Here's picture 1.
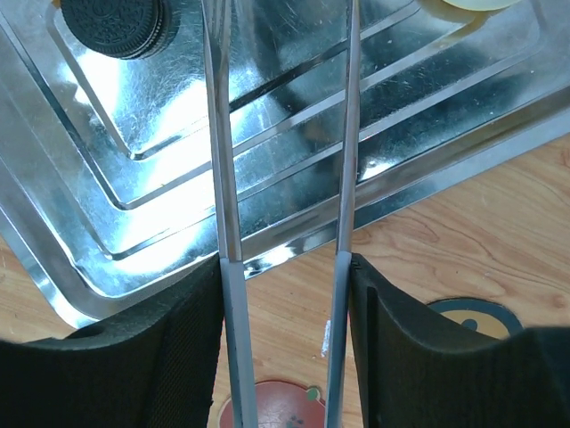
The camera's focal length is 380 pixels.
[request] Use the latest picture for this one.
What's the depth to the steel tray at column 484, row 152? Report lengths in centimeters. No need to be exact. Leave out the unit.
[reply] 19
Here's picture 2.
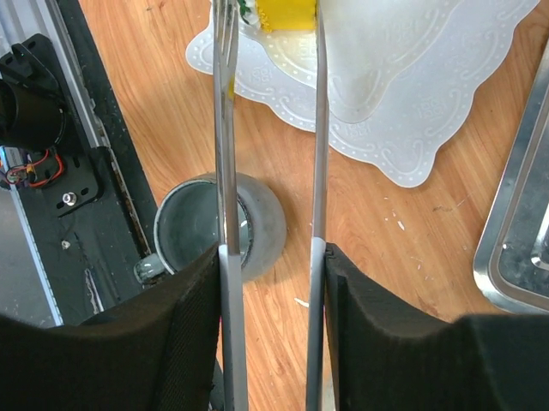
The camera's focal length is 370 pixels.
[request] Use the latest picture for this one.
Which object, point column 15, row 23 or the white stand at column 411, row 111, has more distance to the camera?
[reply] point column 15, row 23
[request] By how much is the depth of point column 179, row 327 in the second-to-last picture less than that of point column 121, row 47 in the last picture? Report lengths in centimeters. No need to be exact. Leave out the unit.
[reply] 32
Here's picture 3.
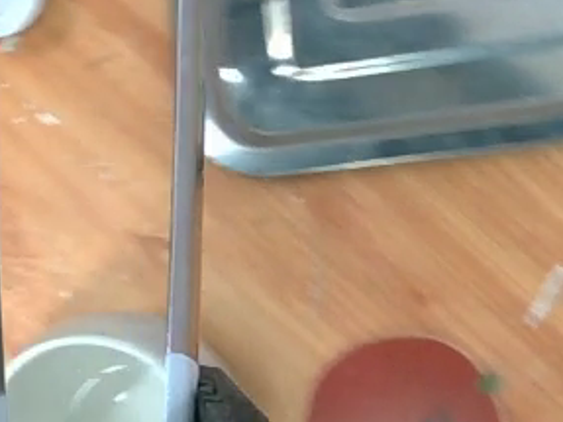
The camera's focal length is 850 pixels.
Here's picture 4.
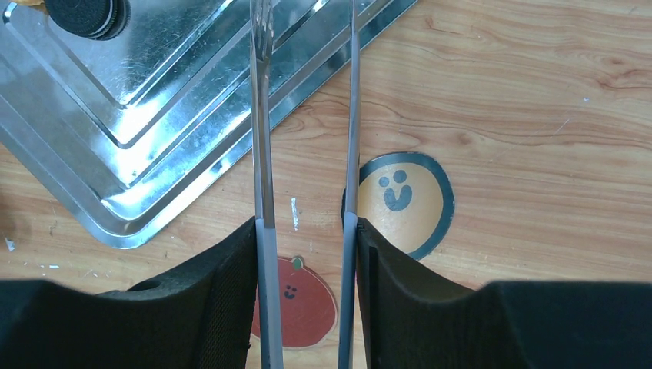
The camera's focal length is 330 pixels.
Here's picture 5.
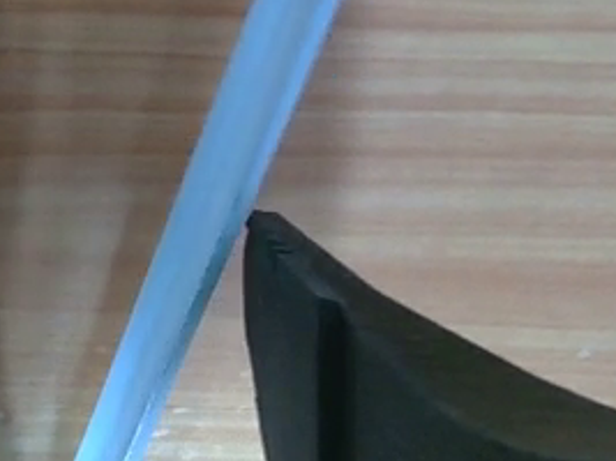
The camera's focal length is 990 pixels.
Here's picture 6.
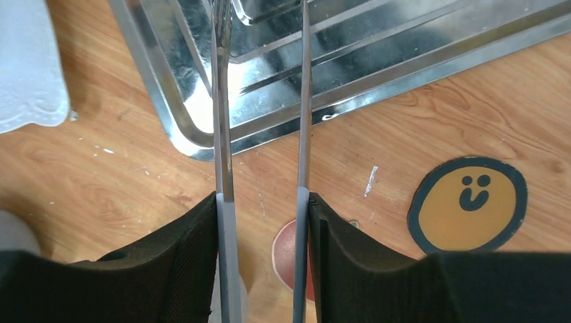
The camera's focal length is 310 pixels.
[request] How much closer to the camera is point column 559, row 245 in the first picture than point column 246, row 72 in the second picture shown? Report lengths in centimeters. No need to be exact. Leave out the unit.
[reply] 13
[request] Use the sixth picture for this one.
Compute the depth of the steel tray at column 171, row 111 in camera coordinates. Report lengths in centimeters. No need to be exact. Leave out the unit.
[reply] 24
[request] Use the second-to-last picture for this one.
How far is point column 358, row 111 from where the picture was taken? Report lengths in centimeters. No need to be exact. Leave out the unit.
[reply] 16
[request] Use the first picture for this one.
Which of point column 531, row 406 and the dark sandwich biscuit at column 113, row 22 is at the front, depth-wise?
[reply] point column 531, row 406
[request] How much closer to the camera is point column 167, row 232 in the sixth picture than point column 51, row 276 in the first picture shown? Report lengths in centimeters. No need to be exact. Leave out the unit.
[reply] 14
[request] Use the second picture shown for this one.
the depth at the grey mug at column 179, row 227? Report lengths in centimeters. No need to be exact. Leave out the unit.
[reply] 31
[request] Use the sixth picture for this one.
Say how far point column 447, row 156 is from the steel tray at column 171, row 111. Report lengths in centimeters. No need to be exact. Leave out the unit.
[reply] 22
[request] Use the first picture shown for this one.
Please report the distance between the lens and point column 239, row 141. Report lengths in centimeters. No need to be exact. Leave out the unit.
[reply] 21
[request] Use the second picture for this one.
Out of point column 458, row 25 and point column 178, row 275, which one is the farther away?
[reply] point column 458, row 25
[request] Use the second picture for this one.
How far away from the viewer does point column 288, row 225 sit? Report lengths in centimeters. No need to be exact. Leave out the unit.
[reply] 34
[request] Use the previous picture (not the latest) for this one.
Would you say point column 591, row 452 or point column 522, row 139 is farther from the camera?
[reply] point column 522, row 139
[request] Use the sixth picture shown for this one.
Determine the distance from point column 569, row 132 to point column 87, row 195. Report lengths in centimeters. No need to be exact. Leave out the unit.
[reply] 39
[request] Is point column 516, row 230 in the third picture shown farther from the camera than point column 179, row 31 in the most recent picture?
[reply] yes
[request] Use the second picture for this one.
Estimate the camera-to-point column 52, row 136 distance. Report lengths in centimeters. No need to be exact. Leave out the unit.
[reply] 39
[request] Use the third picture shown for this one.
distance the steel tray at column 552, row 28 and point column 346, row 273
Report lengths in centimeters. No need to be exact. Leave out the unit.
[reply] 13
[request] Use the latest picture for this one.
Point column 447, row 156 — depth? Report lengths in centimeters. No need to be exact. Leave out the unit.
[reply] 24
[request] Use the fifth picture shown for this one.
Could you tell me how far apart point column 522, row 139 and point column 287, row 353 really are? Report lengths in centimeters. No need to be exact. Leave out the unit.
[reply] 6
